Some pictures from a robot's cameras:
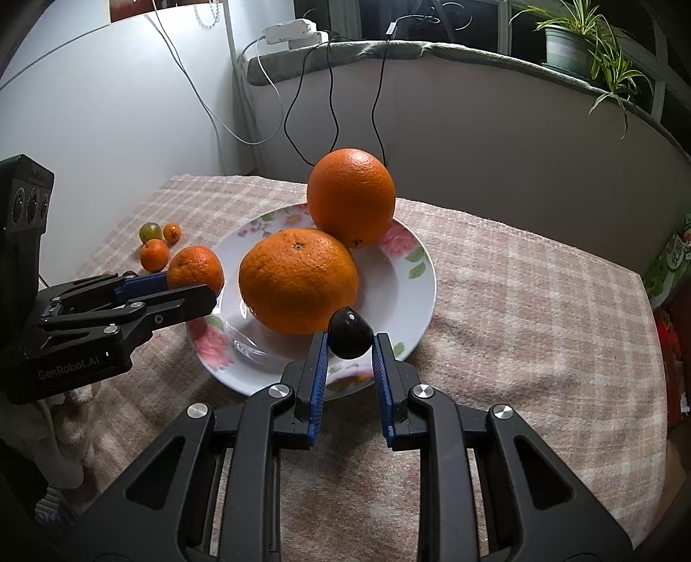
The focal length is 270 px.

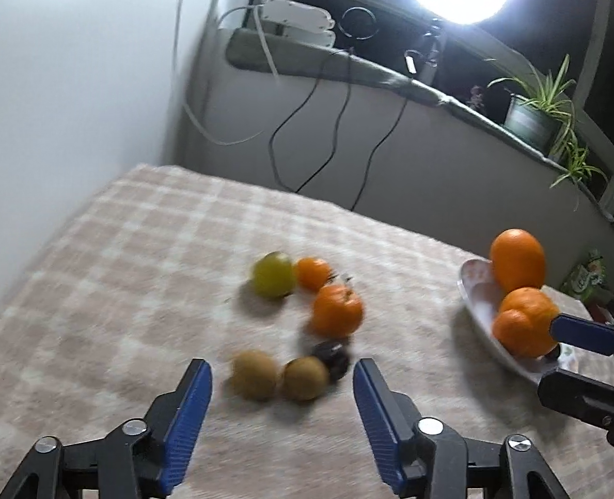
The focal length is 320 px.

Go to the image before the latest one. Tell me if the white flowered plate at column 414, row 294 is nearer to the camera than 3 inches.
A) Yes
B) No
B) No
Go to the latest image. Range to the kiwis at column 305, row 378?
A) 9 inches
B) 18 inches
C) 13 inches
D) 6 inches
D) 6 inches
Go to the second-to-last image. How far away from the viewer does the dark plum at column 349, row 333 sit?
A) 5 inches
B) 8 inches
A) 5 inches
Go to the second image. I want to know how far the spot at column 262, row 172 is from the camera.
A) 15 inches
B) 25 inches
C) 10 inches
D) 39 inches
B) 25 inches
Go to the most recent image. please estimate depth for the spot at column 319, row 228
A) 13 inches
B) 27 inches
A) 13 inches
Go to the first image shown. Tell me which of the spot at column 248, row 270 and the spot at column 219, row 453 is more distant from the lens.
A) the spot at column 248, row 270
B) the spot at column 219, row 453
A) the spot at column 248, row 270
